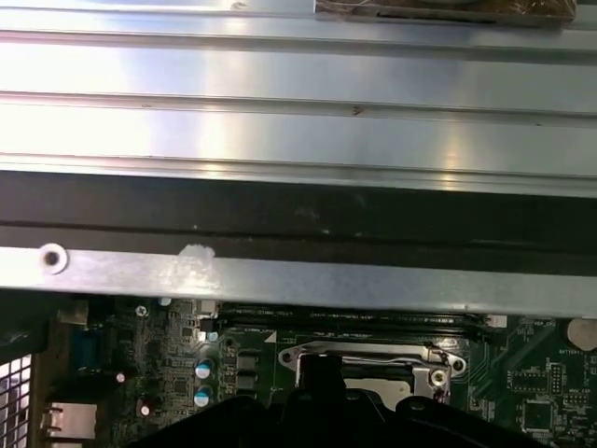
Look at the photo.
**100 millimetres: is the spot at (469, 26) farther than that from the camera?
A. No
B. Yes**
B.

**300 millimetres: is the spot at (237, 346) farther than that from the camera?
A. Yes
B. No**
B.

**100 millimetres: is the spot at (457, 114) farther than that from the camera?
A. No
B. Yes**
B.

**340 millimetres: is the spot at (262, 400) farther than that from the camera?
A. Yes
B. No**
B.

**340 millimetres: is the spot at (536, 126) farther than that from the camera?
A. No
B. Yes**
A.

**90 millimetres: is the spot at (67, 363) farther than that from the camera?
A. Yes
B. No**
A.

